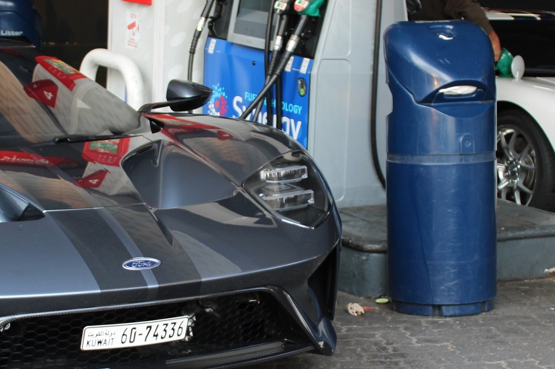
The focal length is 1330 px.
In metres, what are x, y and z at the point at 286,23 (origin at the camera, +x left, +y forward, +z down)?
(-0.05, 7.23, -0.87)

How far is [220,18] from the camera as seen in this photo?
7.97 m

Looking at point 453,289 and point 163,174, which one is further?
point 453,289

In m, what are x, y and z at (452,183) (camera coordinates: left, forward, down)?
(-0.77, 5.91, -0.01)

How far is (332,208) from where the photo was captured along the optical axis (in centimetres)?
513

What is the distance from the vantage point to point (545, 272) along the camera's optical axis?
694 centimetres

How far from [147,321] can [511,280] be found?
2943 millimetres

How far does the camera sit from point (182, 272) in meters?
4.36

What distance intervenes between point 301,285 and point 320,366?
739mm

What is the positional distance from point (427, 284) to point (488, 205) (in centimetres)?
45

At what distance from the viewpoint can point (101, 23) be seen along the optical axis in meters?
16.6

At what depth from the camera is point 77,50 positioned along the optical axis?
1639 centimetres

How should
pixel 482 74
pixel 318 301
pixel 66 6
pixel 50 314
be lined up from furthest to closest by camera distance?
1. pixel 66 6
2. pixel 482 74
3. pixel 318 301
4. pixel 50 314

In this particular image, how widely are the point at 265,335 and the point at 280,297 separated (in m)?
0.20

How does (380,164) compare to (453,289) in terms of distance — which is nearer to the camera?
(453,289)

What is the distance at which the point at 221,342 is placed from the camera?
4.61 metres

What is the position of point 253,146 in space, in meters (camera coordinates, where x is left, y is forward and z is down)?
(0.09, 5.30, -0.15)

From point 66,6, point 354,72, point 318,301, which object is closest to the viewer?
point 318,301

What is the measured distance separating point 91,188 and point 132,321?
62 centimetres

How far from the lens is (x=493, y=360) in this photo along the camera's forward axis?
5485 mm

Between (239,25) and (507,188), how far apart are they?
1.89 meters

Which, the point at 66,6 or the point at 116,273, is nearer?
the point at 116,273

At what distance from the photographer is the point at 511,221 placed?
22.9 ft
